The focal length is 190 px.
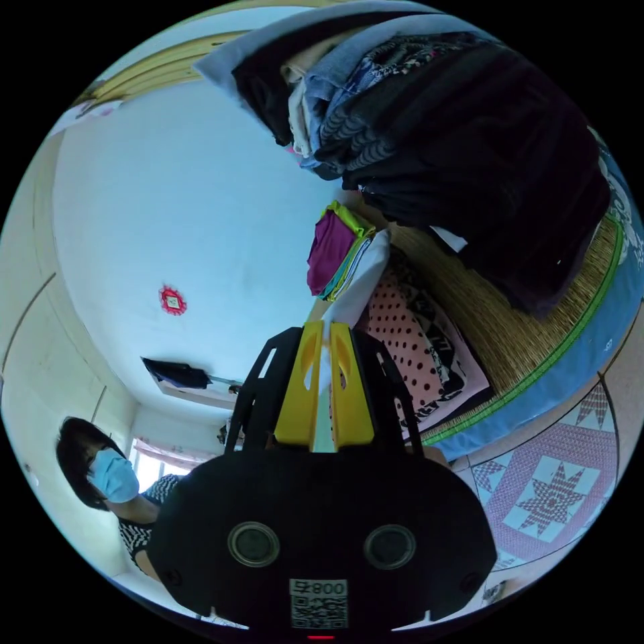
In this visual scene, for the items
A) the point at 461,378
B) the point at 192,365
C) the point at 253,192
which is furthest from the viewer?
the point at 192,365

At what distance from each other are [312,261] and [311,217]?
357 mm

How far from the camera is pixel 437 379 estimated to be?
23.1 centimetres

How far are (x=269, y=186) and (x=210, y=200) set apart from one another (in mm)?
385

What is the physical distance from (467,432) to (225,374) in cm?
259.3

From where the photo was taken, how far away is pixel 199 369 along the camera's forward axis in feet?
7.051

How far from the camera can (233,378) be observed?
7.653ft

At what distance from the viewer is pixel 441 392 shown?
0.227 meters

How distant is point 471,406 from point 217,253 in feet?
5.012

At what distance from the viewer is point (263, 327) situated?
173.8 cm

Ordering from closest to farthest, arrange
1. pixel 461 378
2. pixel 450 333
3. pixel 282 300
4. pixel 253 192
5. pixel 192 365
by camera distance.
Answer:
pixel 461 378, pixel 450 333, pixel 253 192, pixel 282 300, pixel 192 365

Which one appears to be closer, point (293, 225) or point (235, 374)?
point (293, 225)

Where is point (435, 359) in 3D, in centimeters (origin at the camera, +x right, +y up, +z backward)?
(15.8, -4.6, -24.3)

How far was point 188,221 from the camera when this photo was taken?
3.065 ft

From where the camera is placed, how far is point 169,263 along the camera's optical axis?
1.122m

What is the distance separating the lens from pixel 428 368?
0.244 meters

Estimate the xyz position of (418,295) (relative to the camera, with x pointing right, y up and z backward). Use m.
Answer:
(0.186, 0.063, -0.348)

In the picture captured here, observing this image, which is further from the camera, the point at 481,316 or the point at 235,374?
the point at 235,374

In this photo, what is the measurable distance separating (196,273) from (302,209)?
929mm

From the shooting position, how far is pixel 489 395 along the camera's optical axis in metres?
0.255

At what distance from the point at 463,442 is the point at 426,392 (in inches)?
9.49

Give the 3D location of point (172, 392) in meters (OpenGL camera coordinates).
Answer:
(-2.849, -1.216, -2.703)

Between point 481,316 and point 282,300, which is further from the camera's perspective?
point 282,300
